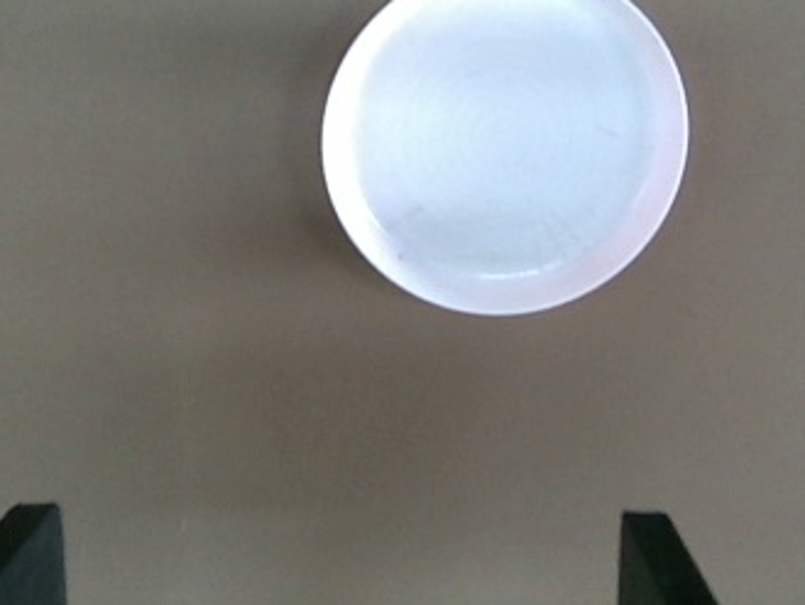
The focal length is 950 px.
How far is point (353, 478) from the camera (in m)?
0.554
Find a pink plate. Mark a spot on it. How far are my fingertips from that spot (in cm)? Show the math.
Where the fingertips would meet: pixel (349, 532), depth ≈ 16.4 cm
Pink plate: pixel (507, 138), depth ≈ 49.4 cm
Forward = object depth - fingertip depth = 49.4 - 16.4 = 33.0 cm
Right of the fingertips ≈ 6.0 cm
Down from the fingertips ≈ -8.5 cm
Total distance = √(forward² + right² + down²) = √(33.0² + 6.0² + (-8.5)²) = 34.6 cm
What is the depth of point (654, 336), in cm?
53.4
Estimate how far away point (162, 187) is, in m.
0.496
